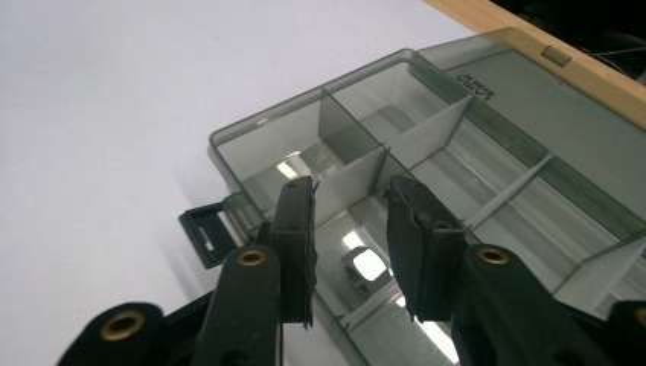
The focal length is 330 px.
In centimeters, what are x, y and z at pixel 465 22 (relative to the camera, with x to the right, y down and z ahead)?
(14.4, -16.2, 33.0)

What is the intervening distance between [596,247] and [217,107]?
0.229 m

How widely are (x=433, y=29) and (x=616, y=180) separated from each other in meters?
0.176

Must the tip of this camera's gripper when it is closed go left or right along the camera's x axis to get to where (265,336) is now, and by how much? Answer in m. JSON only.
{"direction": "left", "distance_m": 0.018}

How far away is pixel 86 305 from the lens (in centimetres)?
14.6

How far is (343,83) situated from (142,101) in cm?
13.5

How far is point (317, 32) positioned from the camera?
0.271m

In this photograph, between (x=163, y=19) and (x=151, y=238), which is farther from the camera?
(x=163, y=19)

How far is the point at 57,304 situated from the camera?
14.5 centimetres

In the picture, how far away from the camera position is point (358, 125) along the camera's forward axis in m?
0.159

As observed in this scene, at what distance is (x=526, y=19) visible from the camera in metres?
1.526

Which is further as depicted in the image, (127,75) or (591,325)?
(127,75)

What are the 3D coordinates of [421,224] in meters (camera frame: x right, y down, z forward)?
(0.022, 0.009, 0.074)

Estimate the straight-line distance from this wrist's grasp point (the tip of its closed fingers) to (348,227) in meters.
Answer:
0.064

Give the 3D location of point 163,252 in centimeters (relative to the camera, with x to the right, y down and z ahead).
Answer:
(-7.8, 3.4, 16.1)

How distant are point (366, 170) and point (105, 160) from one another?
0.149 metres

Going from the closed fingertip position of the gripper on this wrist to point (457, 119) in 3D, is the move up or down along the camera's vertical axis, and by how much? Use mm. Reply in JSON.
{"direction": "up", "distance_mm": 42}

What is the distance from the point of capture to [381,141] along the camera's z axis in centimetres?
20.8

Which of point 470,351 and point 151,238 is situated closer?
point 470,351

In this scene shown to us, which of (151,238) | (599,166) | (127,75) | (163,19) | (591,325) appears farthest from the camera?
(163,19)

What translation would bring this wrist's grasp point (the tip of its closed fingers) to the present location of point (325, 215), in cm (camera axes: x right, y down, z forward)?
(-0.7, 1.0, 5.5)

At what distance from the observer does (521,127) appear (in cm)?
21.8

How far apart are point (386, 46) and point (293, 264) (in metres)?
0.239

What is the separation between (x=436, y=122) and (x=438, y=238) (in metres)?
0.114

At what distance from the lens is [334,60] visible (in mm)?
252

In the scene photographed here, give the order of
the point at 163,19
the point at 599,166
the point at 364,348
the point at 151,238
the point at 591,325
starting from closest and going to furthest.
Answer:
the point at 591,325
the point at 364,348
the point at 151,238
the point at 599,166
the point at 163,19

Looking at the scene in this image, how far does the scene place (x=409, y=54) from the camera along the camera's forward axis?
0.197 meters
